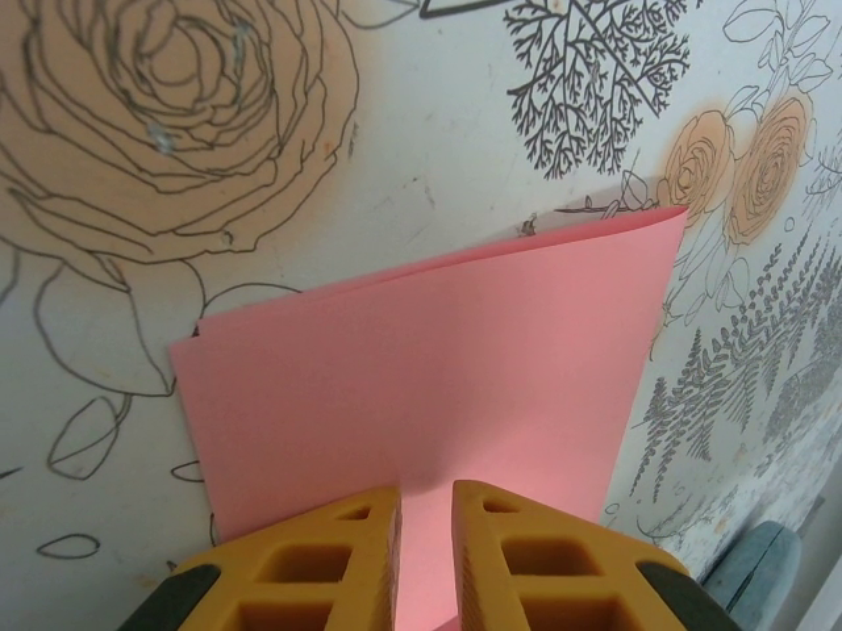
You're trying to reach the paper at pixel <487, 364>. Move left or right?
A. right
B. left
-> A.
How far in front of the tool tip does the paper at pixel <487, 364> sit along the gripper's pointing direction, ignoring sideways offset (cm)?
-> 0.9 cm
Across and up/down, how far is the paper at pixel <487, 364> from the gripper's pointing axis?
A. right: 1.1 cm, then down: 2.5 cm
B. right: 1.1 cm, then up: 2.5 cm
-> B.
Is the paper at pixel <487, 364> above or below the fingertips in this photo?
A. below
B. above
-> B.
